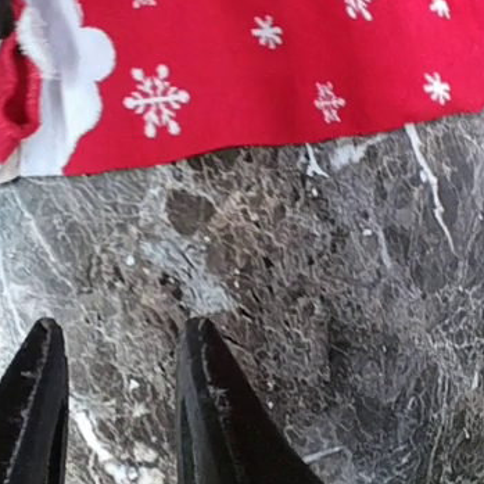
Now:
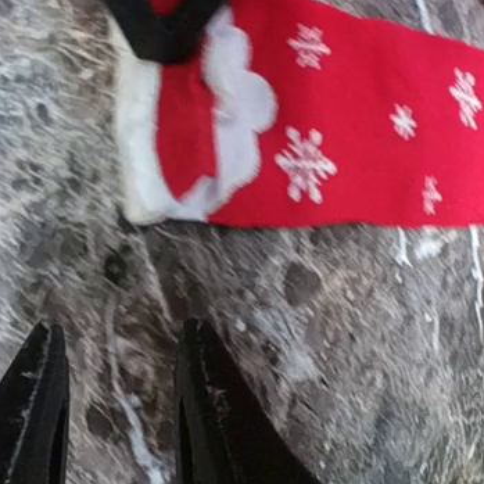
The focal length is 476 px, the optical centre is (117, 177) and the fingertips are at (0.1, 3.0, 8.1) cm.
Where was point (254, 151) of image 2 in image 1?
[96, 100]
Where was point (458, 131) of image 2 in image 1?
[347, 27]
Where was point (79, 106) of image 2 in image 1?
out of view
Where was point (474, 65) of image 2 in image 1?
out of view
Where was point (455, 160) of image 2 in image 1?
[351, 59]
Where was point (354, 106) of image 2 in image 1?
[201, 31]
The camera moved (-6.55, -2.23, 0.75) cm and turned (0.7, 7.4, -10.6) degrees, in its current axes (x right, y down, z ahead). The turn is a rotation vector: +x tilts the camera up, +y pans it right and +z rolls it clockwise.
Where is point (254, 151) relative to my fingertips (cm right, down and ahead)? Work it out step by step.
Same point in image 1: (96, 100)
Lens distortion: small
Without the rotation = (96, 100) rotated by (-0.7, -7.4, 10.6) degrees = (48, 97)
Shift in x = 48 - 254 = -206 px
Pixels from centre = 48 - 117 = -69 px
Depth = (focal length * move right - pixels from centre * move ahead) / shift = (476 * (-6.55) - (-69) * 0.75) / (-206) = (-3117.8 - (-51.75)) / (-206) = -3066.05 / (-206) = 14.9 cm
Right of the camera = (x - centre x) * depth / focal length = (254 - 117) * 14.9 / 476 = 4.3 cm
Down from the camera = (y - centre y) * depth / focal length = (151 - 177) * 14.9 / 476 = -0.8 cm
Offset = (right, down, depth) - fingertips = (4.3, -0.8, 14.9) - (0.1, 3.0, 8.1) = (4.2, -3.8, 6.8) cm
Between the fingers? no
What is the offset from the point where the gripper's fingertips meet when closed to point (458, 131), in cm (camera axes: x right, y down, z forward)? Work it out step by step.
Same point in image 1: (347, 27)
Lens distortion: too large to triangulate
Estimated depth: about 16.6 cm
Right of the camera: about 14.5 cm
Down from the camera: about -2.0 cm
Offset = (right, down, depth) - fingertips = (14.5, -2.0, 16.6) - (0.1, 3.0, 8.1) = (14.4, -5.0, 8.5) cm
Between the fingers? no
